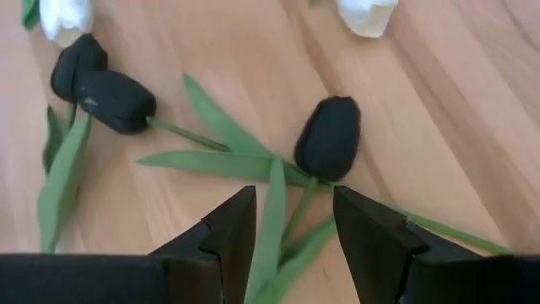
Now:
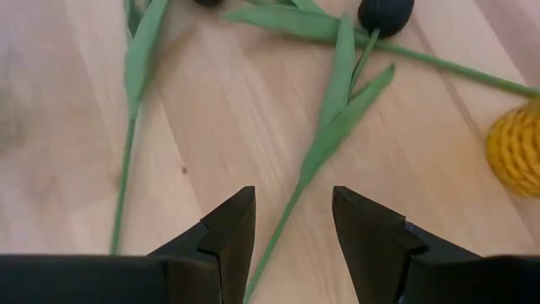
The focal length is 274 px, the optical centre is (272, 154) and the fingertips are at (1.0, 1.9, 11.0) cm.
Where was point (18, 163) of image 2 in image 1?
out of view
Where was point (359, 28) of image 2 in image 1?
[297, 168]
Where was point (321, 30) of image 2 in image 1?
[251, 171]
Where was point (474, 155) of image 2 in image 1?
out of view
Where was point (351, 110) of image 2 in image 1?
[282, 278]
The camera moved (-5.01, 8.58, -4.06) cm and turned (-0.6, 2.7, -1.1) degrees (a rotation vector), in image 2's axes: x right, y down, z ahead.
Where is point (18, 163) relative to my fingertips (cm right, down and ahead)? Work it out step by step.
In image 1: out of view, so can't triangulate
Depth by eye ~ 21.0 cm
Right of the camera ~ -19.7 cm
Down from the camera ~ 0.7 cm
From the fingertips = (right, down, depth) - fingertips = (-19.7, 0.7, 21.0) - (1.0, 1.9, 11.0) = (-20.7, -1.2, 10.0) cm
Between the fingers? no
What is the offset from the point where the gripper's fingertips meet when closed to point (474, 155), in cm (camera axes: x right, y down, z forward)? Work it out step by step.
In image 1: out of view, so can't triangulate
Depth by eye ~ 17.9 cm
Right of the camera ~ 13.4 cm
Down from the camera ~ 0.1 cm
From the fingertips = (right, down, depth) - fingertips = (13.4, 0.1, 17.9) - (1.0, 1.9, 11.0) = (12.4, -1.8, 6.9) cm
Between the fingers? no
